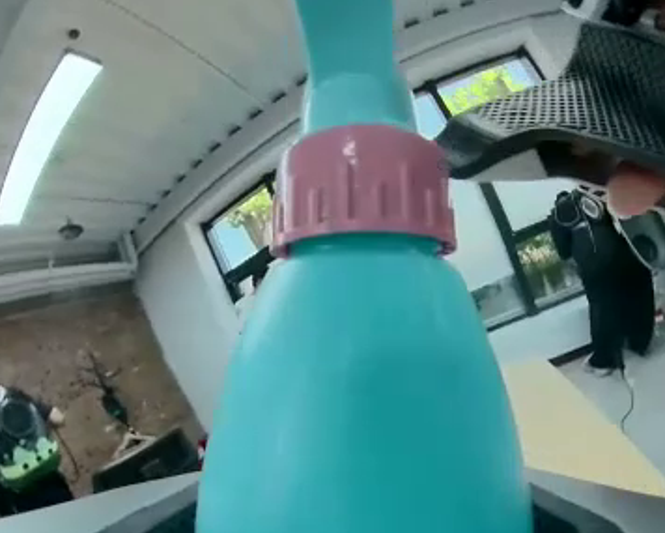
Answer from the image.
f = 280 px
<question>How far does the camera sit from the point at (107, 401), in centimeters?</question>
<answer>195.2 centimeters</answer>
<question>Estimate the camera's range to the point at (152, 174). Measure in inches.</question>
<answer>92.1 inches</answer>
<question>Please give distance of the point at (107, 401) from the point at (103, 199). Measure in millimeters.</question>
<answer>1776 millimeters</answer>
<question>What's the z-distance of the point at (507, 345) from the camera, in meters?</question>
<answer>2.077 meters</answer>
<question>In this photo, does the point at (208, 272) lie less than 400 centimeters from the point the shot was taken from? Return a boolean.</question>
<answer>true</answer>
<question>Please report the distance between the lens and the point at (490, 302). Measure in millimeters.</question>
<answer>2191 millimeters</answer>
